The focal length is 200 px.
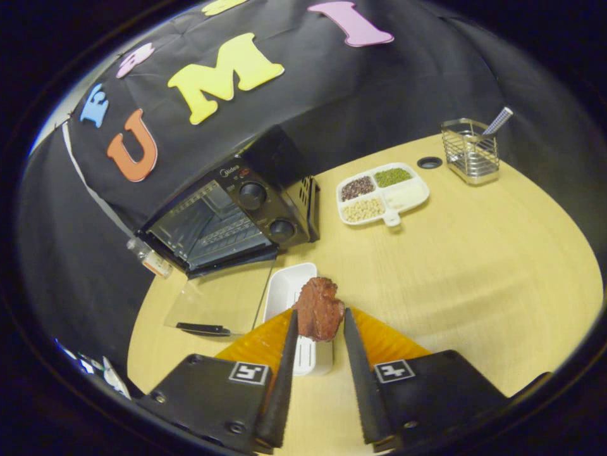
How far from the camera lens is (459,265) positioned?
7.24 inches

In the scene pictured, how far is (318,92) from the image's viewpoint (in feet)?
1.486

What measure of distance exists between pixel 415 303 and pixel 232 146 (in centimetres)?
66.0

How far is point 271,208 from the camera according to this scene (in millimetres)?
280

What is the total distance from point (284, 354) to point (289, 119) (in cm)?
61.7

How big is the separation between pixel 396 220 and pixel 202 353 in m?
0.425

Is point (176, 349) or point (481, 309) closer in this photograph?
point (481, 309)

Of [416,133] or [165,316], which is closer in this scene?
[165,316]

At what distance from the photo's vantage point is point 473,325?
12.5 cm

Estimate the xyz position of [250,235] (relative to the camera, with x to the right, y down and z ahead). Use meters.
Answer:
(-0.108, 0.016, 0.401)

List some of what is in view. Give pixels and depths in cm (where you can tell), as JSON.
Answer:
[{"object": "white tray", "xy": [288, 292], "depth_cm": 26.2}, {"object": "meat", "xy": [318, 309]}]

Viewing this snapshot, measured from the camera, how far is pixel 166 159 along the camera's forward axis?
0.588 meters

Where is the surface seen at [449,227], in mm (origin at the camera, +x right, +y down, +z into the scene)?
(201, -2, 229)

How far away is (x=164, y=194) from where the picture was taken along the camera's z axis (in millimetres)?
680

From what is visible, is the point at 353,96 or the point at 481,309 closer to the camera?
the point at 481,309

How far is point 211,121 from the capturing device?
1.692ft

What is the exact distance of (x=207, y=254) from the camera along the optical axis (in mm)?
436

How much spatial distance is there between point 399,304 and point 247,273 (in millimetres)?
276
